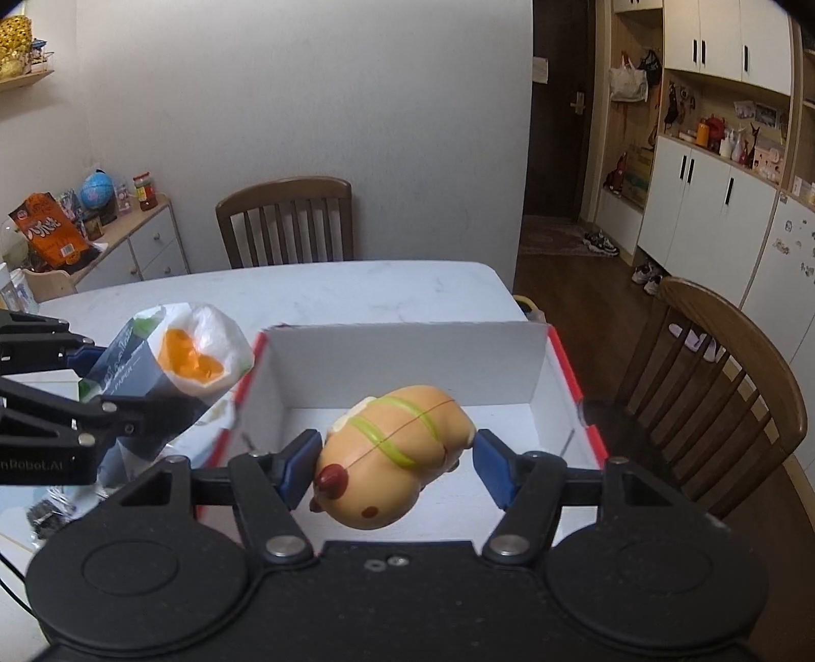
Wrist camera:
Q: How wide must the gripper open to fit around the tan toy, in centimeters? Digits only.
A: 4.0
Q: Estimate the distance between the camera and the white cardboard box seen at x=502, y=370. [centimeters] Digits only.
A: 37.6
